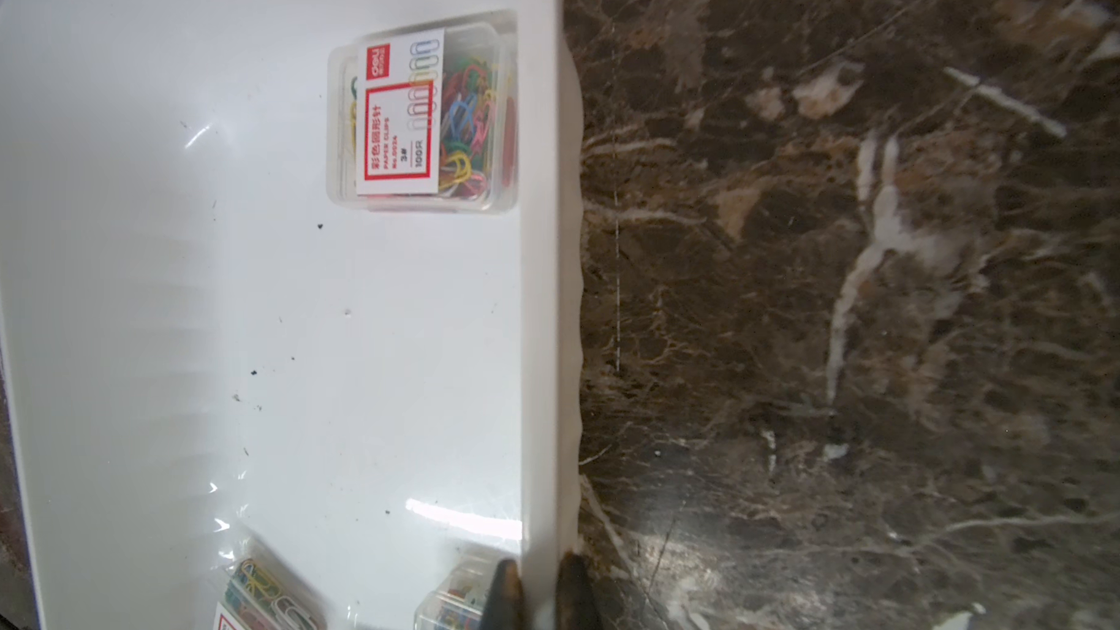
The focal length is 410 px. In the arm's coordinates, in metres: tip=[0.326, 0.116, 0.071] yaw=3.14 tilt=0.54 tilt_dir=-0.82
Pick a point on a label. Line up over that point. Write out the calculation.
Label: at (396, 162)
Spot straight below the gripper: (606, 484)
Offset right in the image ~ -0.065 m
Offset up in the image ~ 0.106 m
Image right, in the arm's axes = (cos(yaw), sin(yaw)) = (cos(3.14), sin(3.14)) = (-1.000, 0.002)
Image up, in the arm's axes = (-sin(yaw), cos(yaw)) = (-0.002, -1.000)
Move = offset right * image right + offset up * image up = -0.065 * (-1.000, 0.002) + 0.106 * (-0.002, -1.000) = (0.065, -0.106) m
New position = tip + move = (0.326, 0.116) + (0.065, -0.106) = (0.391, 0.010) m
Length of the move = sqrt(0.065**2 + (-0.106)**2) = 0.124 m
Lined up already (within 0.02 m)? 0.124 >= 0.02, so no
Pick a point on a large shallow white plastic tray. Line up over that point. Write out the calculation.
Large shallow white plastic tray: at (282, 363)
Spot straight below the gripper: (606, 484)
Offset right in the image ~ -0.144 m
Offset up in the image ~ 0.037 m
Image right, in the arm's axes = (cos(yaw), sin(yaw)) = (cos(3.14), sin(3.14)) = (-1.000, 0.002)
Image up, in the arm's axes = (-sin(yaw), cos(yaw)) = (-0.002, -1.000)
Move = offset right * image right + offset up * image up = -0.144 * (-1.000, 0.002) + 0.037 * (-0.002, -1.000) = (0.144, -0.037) m
New position = tip + move = (0.326, 0.116) + (0.144, -0.037) = (0.470, 0.079) m
Length of the move = sqrt(0.144**2 + (-0.037)**2) = 0.149 m
Lined up already (within 0.02 m)? 0.149 >= 0.02, so no
